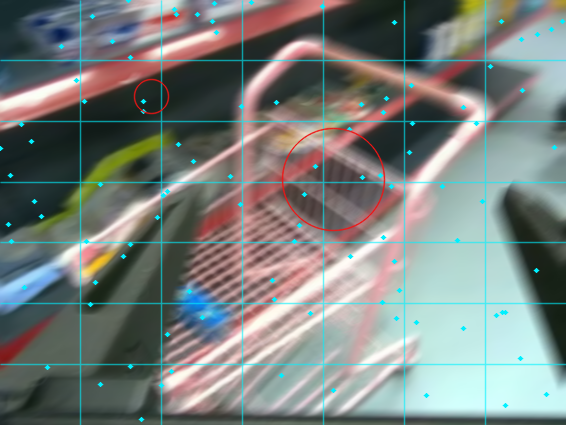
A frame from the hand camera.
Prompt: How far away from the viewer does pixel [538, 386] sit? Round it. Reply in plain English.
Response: Roughly 107 centimetres.

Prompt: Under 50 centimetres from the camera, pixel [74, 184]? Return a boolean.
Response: false

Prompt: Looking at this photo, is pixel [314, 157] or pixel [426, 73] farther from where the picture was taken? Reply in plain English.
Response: Pixel [426, 73], by depth.

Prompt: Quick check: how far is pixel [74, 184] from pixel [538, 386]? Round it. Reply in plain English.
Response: approx 142 centimetres

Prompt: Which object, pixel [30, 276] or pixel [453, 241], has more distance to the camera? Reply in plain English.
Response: Pixel [453, 241], by depth.

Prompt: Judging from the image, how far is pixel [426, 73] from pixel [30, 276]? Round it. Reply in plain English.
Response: approx 132 centimetres

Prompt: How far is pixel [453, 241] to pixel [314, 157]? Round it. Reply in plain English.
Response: ~72 centimetres

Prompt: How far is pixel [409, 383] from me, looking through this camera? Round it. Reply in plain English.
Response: Close to 111 centimetres.

